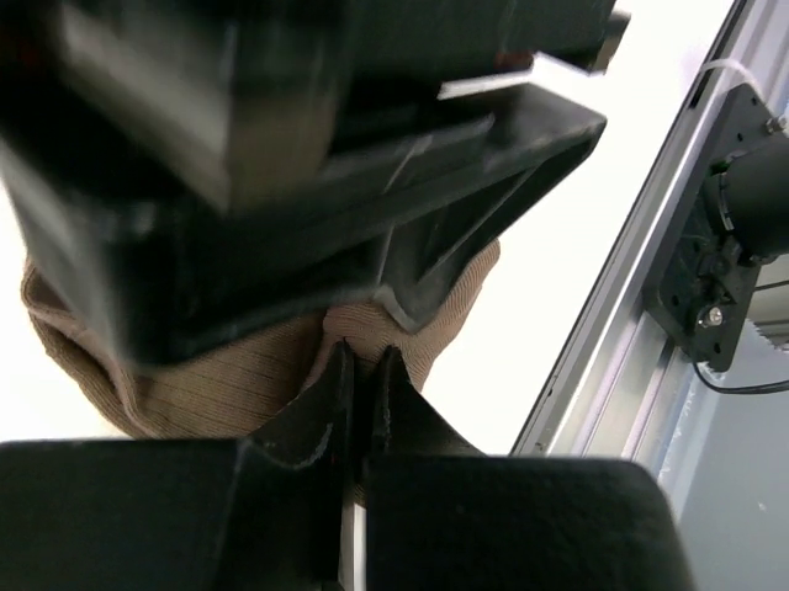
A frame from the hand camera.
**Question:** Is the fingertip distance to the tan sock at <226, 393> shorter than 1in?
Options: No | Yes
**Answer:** No

